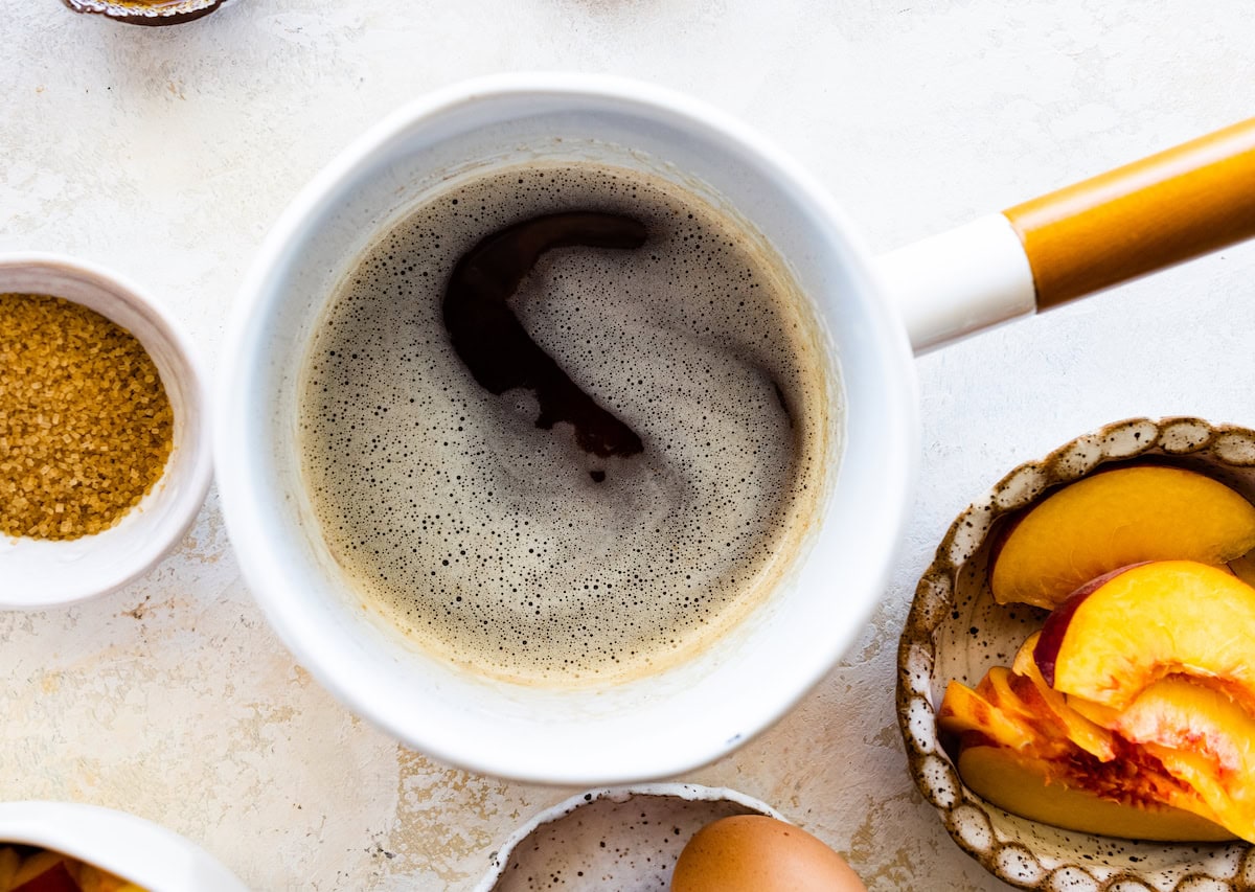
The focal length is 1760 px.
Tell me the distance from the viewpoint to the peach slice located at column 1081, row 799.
~43.9 cm
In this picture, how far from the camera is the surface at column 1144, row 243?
~36.0 cm
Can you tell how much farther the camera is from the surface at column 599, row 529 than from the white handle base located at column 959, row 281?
~6.6 cm
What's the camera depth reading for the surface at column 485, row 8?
~45.6 cm
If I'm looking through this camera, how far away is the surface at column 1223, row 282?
~46.7 cm
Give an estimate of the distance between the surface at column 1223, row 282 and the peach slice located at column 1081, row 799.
~14.2 cm
